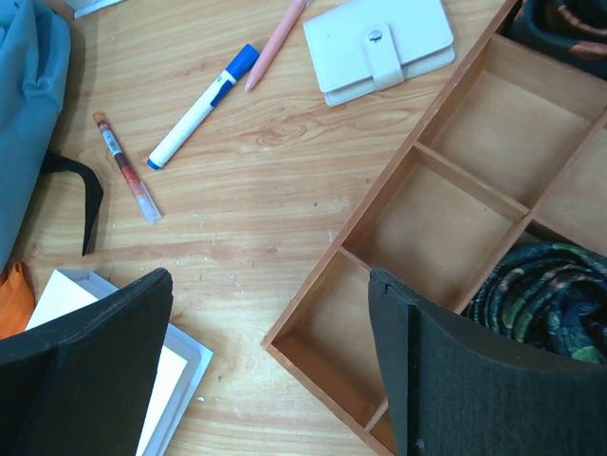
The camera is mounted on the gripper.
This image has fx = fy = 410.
Operator: Sideways distance, fingertips to the marker at <240, 66>, in cm? Format: JSON Count left as positive.
Robot: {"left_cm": 3.5}
Operator: Would a 18 centimeters advance of the TCP along its approach vector fall short of the marker at <240, 66>? Format: JSON
Robot: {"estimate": true}
